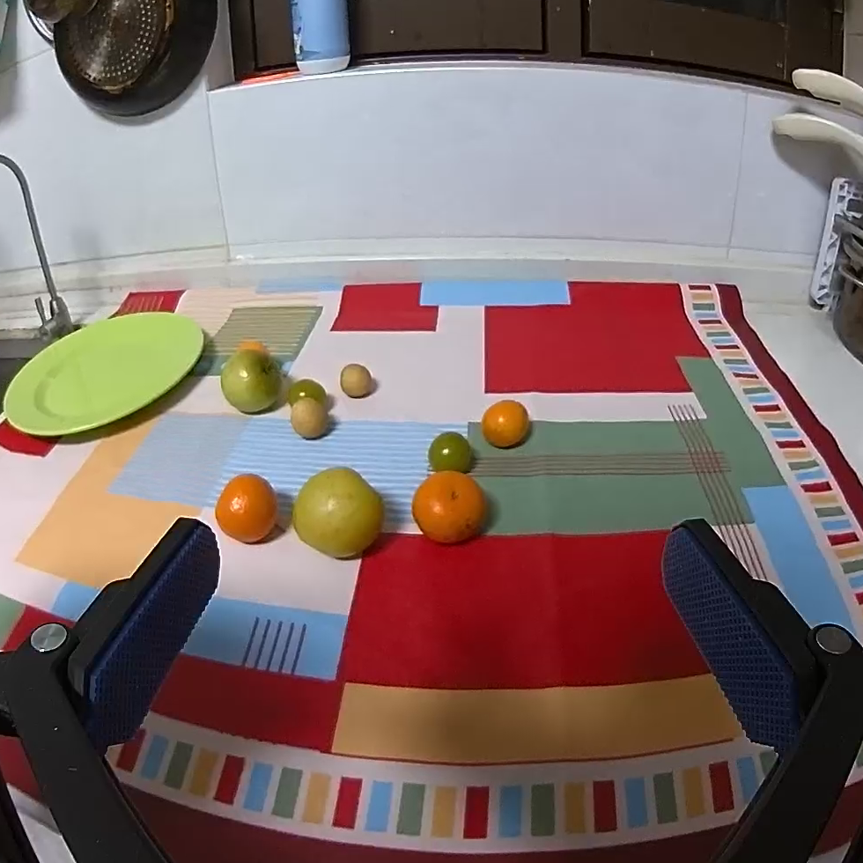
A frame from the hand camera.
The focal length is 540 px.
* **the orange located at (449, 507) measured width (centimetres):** 4.0
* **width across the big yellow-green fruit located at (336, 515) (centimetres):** 4.8
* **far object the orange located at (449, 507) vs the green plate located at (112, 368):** green plate
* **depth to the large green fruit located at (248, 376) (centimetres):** 39.6
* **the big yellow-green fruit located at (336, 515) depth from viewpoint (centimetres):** 27.3
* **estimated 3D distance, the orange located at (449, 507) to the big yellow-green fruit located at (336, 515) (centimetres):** 6.1
